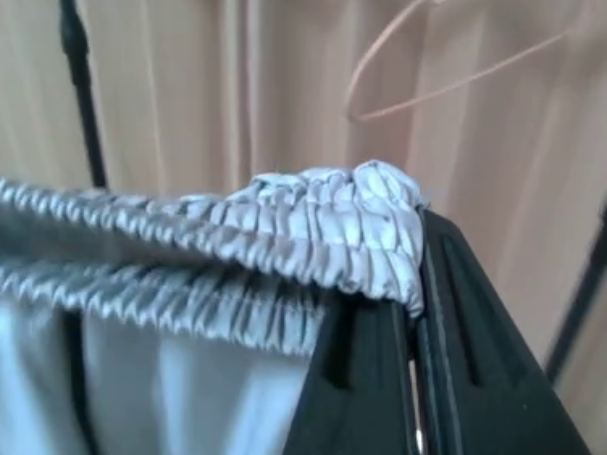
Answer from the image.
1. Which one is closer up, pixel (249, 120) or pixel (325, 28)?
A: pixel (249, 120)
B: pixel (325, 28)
B
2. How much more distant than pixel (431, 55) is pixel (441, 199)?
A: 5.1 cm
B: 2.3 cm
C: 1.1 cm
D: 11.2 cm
D
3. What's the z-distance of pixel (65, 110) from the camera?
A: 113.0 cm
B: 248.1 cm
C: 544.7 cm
A
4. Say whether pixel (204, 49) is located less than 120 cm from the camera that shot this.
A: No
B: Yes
B
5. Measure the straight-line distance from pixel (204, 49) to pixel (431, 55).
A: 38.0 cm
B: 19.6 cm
A
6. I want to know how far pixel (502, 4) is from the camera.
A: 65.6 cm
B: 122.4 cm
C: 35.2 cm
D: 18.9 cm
A
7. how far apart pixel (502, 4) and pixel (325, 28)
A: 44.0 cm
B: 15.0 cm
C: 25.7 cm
C
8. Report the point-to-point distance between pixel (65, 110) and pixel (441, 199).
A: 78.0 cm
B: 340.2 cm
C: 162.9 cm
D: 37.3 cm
A
